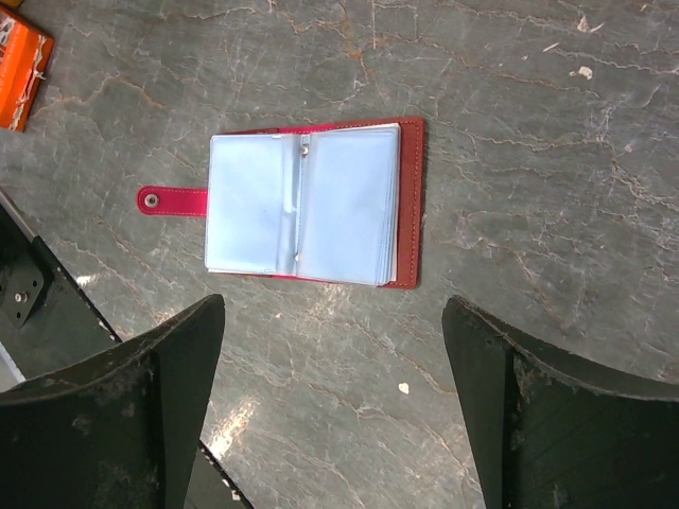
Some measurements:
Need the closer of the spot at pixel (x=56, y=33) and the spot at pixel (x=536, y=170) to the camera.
the spot at pixel (x=536, y=170)
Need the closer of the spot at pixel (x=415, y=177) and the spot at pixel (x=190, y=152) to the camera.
the spot at pixel (x=415, y=177)
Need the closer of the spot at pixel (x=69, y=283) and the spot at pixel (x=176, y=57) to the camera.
the spot at pixel (x=176, y=57)
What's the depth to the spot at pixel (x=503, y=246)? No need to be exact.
roughly 9 inches
